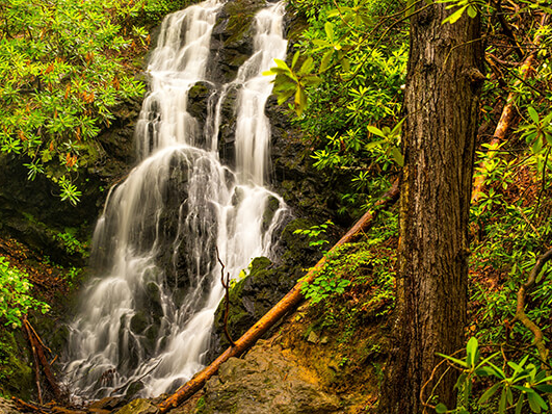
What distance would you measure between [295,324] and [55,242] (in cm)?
714

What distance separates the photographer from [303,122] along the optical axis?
24.8ft

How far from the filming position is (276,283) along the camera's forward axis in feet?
25.6

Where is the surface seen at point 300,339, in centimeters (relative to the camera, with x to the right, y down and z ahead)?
(30, 158, 583)

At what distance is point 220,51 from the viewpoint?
13.5 m

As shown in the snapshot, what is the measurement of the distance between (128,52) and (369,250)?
11.1 meters

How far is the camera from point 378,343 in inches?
201

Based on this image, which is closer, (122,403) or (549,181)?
(549,181)

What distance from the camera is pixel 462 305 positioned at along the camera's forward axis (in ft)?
9.09

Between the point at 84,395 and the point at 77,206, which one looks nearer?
the point at 84,395

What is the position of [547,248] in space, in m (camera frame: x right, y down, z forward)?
(1.79, 0.27, 3.22)

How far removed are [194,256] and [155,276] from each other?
0.93m

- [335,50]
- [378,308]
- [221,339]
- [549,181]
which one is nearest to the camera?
[335,50]

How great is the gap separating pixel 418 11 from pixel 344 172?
505 centimetres

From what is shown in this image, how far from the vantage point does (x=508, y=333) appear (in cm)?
254

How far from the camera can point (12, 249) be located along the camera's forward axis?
1062 centimetres

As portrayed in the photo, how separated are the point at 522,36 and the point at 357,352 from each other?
11.5 feet

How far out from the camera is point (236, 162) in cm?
1118

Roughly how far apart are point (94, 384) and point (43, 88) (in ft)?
18.7

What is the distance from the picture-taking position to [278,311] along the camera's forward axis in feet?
20.8

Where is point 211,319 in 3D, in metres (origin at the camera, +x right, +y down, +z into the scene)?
(-1.18, 2.06, 8.91)

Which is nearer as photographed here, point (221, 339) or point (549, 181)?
point (549, 181)

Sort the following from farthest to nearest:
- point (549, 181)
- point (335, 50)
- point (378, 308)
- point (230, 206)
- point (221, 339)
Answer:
point (230, 206) → point (221, 339) → point (378, 308) → point (549, 181) → point (335, 50)
